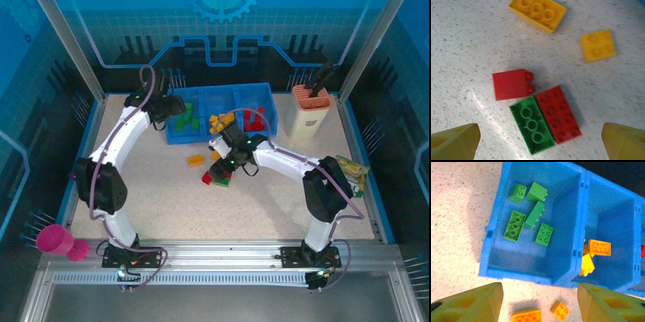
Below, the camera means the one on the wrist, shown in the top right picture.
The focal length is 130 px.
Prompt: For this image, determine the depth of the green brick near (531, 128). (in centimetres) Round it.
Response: ~15 cm.

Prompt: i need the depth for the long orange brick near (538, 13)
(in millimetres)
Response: ~153 mm.

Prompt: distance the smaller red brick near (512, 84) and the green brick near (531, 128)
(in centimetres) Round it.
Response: ~6 cm.

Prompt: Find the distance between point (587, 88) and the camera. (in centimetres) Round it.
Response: ~17 cm.

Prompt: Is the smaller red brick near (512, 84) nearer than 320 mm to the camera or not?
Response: Yes.

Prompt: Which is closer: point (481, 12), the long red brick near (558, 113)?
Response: The long red brick near (558, 113).

